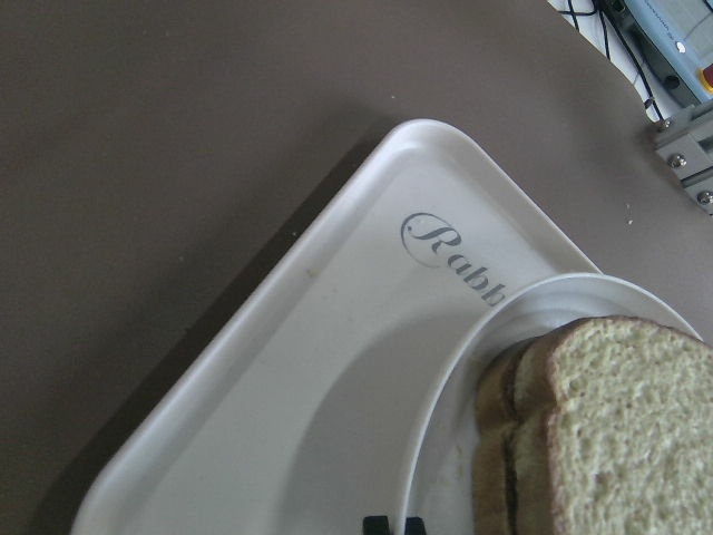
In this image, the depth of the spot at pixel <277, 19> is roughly 21.9 cm.
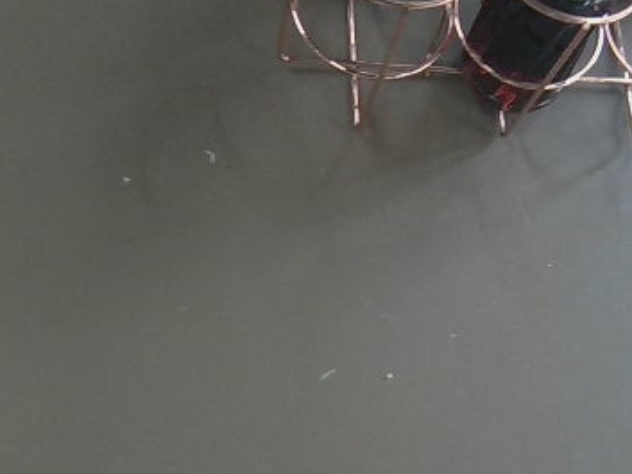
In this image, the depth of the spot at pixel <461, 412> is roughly 43.3 cm.
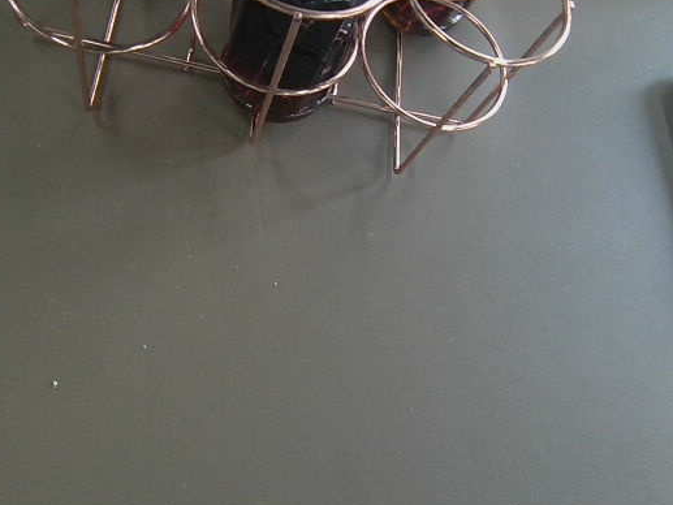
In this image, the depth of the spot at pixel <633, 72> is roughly 45.9 cm.
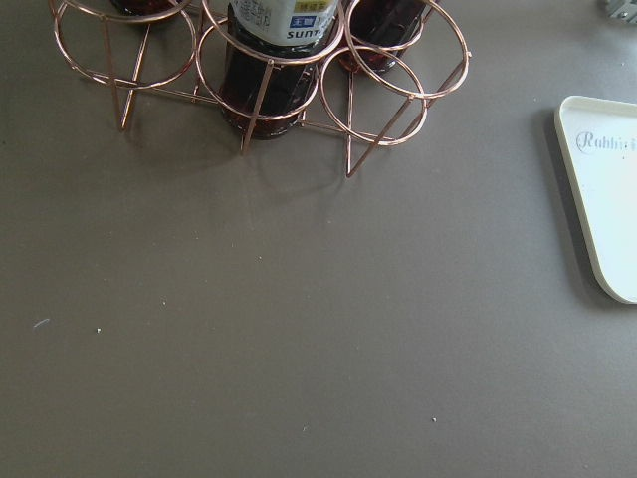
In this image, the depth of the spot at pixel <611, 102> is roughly 50.1 cm.
